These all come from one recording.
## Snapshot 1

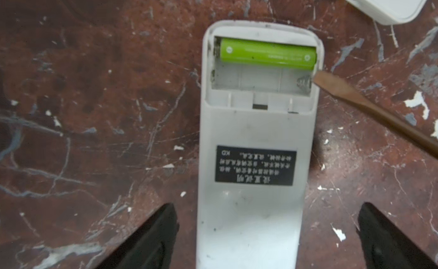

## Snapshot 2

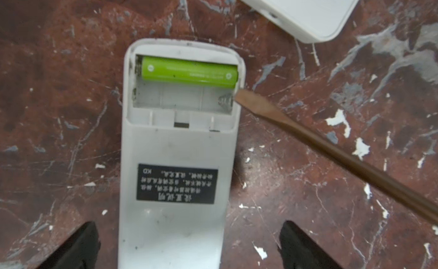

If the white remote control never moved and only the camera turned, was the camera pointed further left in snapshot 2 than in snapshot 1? No
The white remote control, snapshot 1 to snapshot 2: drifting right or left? Left
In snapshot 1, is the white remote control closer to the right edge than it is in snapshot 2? Yes
